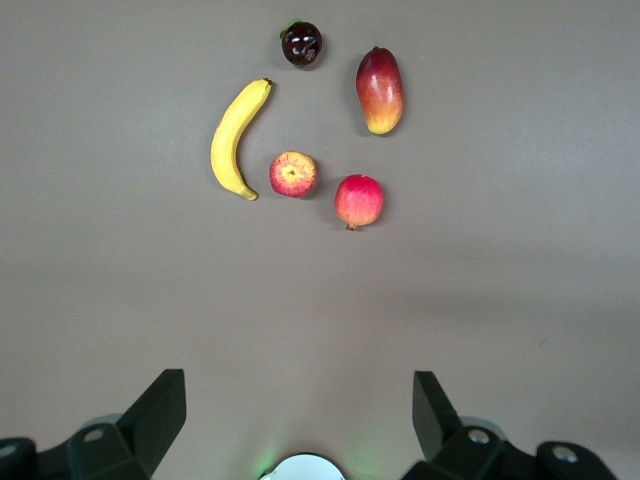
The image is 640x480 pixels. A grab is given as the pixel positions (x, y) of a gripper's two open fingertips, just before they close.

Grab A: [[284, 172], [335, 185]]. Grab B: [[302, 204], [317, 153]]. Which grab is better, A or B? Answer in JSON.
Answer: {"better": "B", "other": "finger_hits_object"}

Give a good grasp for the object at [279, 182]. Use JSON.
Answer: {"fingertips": [[293, 202], [297, 145]]}

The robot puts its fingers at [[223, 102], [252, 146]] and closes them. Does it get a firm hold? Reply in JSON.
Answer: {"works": true}

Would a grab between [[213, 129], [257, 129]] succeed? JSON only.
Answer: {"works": true}

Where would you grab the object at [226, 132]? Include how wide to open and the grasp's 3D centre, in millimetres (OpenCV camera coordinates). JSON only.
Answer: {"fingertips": [[212, 127], [254, 136]], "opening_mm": 73, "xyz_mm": [-147, -184, 634]}

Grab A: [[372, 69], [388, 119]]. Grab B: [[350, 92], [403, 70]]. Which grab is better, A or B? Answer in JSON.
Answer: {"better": "B", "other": "too_narrow"}

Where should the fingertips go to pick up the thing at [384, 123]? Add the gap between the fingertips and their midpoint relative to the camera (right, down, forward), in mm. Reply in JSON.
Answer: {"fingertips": [[352, 99], [407, 83]], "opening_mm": 86, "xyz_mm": [87, -234, 593]}

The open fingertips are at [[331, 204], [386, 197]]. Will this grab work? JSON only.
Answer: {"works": true}

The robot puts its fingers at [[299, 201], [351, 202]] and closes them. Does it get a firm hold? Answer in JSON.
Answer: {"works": false, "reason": "finger_hits_object"}

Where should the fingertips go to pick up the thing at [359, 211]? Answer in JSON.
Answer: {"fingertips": [[331, 209], [387, 195]]}

